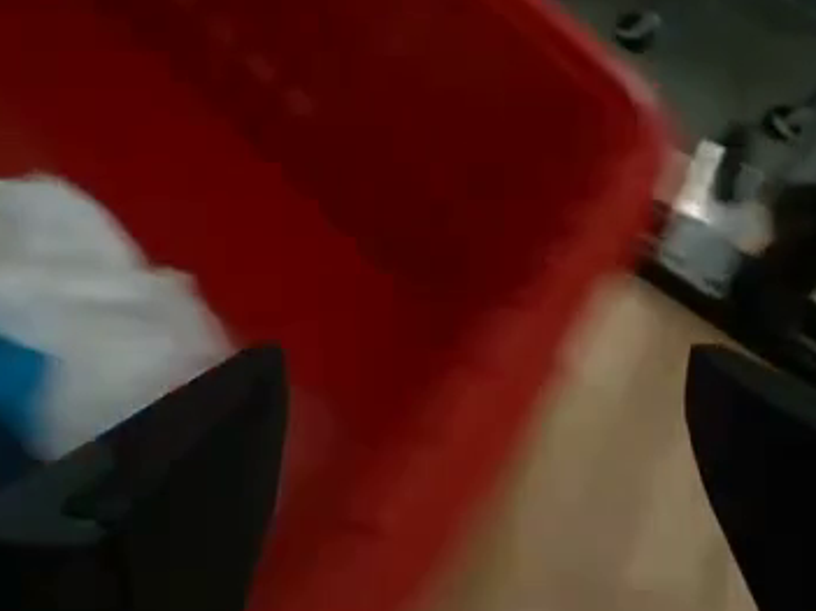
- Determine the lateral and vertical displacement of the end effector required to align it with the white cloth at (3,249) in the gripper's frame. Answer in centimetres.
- left: 20.2 centimetres, down: 5.5 centimetres
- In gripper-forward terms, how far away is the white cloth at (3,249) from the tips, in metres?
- 0.213 metres
